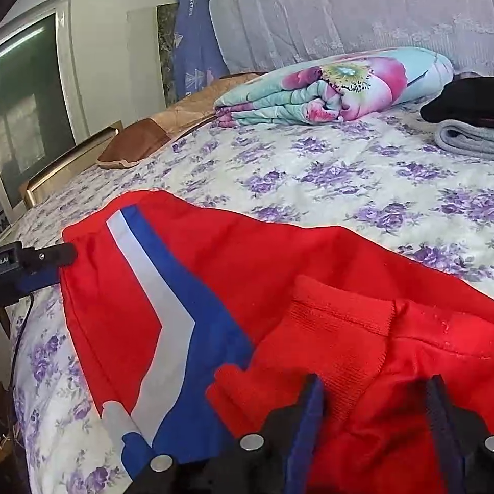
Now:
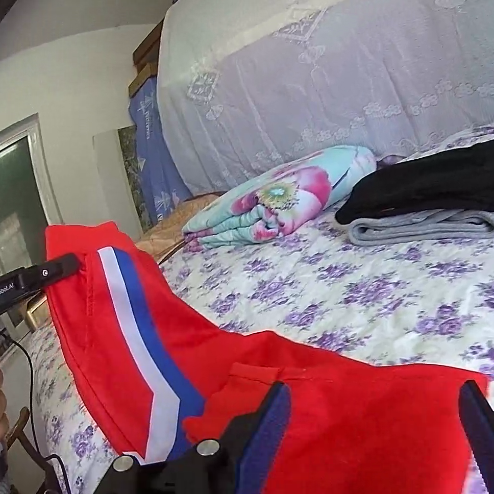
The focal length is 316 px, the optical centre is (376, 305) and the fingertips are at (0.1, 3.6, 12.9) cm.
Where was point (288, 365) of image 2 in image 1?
[390, 290]
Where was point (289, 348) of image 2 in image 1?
[377, 256]
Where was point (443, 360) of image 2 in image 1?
out of view
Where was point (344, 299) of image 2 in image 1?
[443, 207]
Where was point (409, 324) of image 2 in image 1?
out of view
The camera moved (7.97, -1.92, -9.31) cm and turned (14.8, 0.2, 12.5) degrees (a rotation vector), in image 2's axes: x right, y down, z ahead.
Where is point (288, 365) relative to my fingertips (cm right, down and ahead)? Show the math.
Match in image 1: (390, 290)
Lens distortion: small
Without the rotation = (390, 290) rotated by (-14.8, -0.2, -12.5) degrees = (395, 369)
Shift in x = 395 − 288 = 107 px
Pixels from centre = 395 − 376 = 19 px
Depth = (focal length × move right − pixels from centre × move ahead) ÷ shift = (316 × 7.97 − 19 × (-9.31)) ÷ 107 = (2518.52 − (-176.89)) ÷ 107 = 2695.41 ÷ 107 = 25.2 cm
Right of the camera ≈ -7.4 cm
Down from the camera ≈ 4.9 cm
Offset = (right, down, depth) − fingertips = (-7.4, 4.9, 25.2) − (0.1, 3.6, 12.9) = (-7.5, 1.3, 12.3) cm
Between the fingers? no
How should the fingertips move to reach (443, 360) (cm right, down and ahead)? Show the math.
Match in image 1: out of view, so can't triangulate
Depth ≈ 23.4 cm
Right of the camera = (x − centre x) × depth ÷ focal length = (443 − 376) × 23.4 ÷ 316 = 5.0 cm
Down from the camera = (y − centre y) × depth ÷ focal length = (360 − 305) × 23.4 ÷ 316 = 4.1 cm
Offset = (right, down, depth) − fingertips = (5.0, 4.1, 23.4) − (0.1, 3.6, 12.9) = (4.9, 0.5, 10.5) cm
Between the fingers? no
